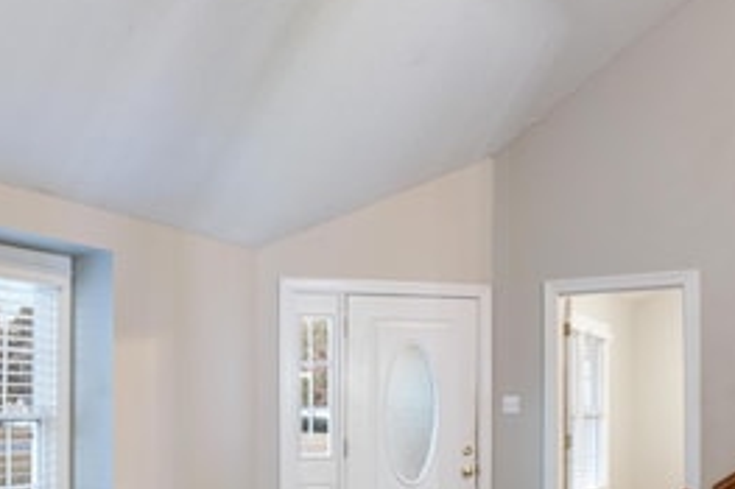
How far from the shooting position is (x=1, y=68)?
352 centimetres

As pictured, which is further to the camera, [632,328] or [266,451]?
[632,328]

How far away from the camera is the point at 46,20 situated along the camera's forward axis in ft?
11.1

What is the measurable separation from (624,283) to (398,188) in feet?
5.18

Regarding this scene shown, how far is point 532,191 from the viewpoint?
6183 millimetres

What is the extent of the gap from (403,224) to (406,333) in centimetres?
74

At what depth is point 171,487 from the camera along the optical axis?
16.4 feet

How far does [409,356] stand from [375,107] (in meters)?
1.87

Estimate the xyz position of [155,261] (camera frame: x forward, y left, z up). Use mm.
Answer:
(5089, 1221, -106)

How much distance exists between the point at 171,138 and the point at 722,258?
3279 millimetres

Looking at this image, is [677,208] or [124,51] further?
[677,208]

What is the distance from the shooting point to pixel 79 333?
15.8 feet

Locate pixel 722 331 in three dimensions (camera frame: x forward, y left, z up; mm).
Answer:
(5404, -2074, -533)

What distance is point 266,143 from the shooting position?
4.76 meters

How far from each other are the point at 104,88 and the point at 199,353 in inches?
77.9

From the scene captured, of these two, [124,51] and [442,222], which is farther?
[442,222]

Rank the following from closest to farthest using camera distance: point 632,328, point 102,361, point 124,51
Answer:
point 124,51
point 102,361
point 632,328

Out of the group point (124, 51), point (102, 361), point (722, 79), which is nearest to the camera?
point (124, 51)

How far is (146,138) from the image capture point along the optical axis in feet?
14.1

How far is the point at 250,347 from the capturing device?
18.8 ft

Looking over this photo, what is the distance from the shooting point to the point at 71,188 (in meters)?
4.47

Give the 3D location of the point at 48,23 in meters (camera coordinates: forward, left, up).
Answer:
(3.41, 1.19, 0.80)

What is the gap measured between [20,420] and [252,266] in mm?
1884
